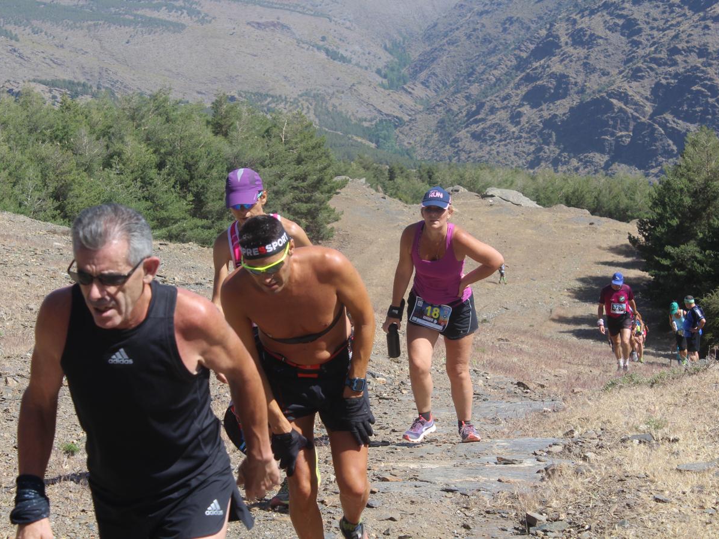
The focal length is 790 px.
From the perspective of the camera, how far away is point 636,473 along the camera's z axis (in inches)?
210

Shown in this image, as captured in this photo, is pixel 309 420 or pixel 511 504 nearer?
pixel 309 420

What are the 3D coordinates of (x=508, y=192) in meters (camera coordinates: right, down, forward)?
(12.00, -6.20, 63.70)

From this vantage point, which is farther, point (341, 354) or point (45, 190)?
point (45, 190)

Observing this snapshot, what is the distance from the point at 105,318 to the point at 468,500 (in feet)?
11.2

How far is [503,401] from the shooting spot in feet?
32.0

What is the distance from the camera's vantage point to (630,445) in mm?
6194

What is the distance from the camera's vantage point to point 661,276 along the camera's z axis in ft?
109

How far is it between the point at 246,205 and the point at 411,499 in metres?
2.25

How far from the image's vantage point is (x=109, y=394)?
260cm

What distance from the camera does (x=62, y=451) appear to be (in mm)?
6893

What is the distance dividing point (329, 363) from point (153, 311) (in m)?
1.72

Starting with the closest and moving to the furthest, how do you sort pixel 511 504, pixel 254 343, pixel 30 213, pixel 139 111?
pixel 254 343
pixel 511 504
pixel 30 213
pixel 139 111

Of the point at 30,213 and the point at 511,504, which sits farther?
the point at 30,213

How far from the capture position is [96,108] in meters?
57.3

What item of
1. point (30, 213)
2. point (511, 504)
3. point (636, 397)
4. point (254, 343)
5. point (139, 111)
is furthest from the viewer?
point (139, 111)

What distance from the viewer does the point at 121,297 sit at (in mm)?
2490

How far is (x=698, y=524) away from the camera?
4.36m

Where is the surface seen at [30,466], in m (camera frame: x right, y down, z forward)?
(-1.11, 0.67, 2.66)

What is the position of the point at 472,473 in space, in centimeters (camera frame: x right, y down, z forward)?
(84, 151, 585)

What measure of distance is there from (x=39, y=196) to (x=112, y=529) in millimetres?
35910

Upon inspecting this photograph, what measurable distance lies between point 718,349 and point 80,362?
41.5 feet

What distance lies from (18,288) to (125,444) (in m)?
13.2
